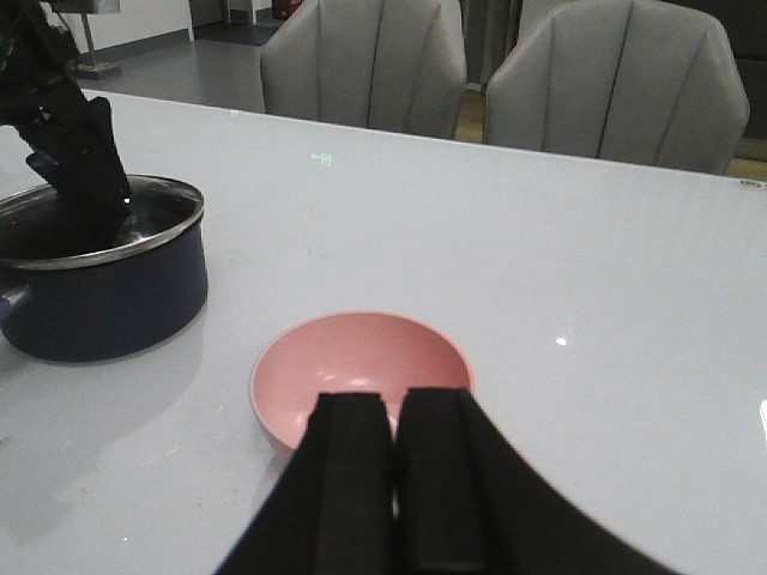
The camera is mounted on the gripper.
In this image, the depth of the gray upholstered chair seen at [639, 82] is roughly 118.5 centimetres.
